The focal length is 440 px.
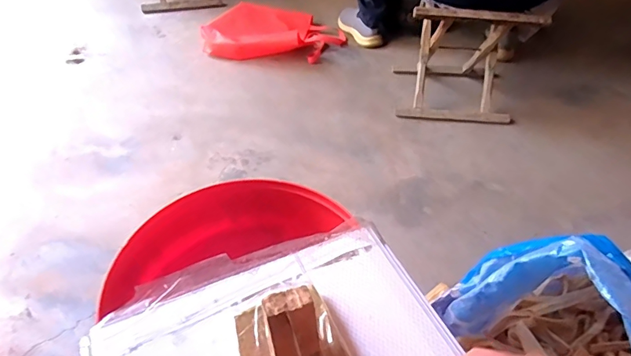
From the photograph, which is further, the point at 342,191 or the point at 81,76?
the point at 81,76

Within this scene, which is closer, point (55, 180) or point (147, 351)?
point (147, 351)

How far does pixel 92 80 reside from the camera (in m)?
1.350

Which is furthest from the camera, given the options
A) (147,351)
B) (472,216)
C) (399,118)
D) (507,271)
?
(399,118)

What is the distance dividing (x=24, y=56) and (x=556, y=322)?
1.675m

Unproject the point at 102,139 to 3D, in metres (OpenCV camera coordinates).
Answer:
(-0.566, -0.103, 1.160)

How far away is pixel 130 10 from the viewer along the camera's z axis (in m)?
1.665

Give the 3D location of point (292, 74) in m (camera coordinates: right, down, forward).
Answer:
(-0.072, -0.328, 1.386)

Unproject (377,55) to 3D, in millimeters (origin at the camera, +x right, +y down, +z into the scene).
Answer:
(206, -409, 1469)

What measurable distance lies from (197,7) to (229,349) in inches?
62.37

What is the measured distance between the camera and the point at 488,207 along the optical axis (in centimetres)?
99.6

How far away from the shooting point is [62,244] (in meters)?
0.923

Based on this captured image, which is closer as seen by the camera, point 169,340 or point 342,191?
point 169,340

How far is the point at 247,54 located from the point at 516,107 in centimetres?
83.1

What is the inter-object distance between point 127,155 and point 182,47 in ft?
1.825

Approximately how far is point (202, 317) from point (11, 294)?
2.067ft

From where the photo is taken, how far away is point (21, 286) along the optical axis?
0.845 m

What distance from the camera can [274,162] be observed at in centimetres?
109.5

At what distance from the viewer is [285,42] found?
139.2cm

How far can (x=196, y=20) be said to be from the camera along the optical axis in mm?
1664

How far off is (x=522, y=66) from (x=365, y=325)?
1.264 m

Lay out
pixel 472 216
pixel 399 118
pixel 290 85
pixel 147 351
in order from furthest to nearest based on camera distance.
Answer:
pixel 290 85 > pixel 399 118 > pixel 472 216 > pixel 147 351

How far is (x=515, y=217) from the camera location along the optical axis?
0.976 meters
